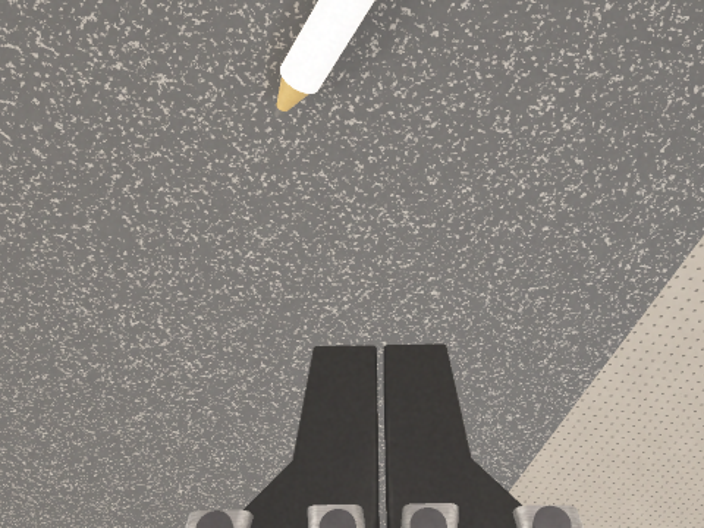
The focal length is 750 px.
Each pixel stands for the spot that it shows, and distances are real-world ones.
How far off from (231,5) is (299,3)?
28mm

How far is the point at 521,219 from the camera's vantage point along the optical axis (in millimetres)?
390

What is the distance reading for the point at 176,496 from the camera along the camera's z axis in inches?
24.27

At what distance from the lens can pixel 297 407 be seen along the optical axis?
0.520 m

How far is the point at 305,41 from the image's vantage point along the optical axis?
0.297 meters

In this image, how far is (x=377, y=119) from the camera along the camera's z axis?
13.49 inches

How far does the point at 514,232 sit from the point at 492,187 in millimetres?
36

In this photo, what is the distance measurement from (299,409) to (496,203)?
0.224m

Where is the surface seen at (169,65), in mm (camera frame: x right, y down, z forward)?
(-78, -85, 321)

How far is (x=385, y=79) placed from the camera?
12.88 inches

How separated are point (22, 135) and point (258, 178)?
10.9cm

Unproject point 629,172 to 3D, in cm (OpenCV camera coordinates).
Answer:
(13.8, -4.6, 36.7)

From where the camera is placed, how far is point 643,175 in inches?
14.51

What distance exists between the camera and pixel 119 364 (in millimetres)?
480

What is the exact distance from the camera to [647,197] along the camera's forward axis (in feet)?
1.244

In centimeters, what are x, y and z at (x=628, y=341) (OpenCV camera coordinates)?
(73.9, 20.6, 197.6)
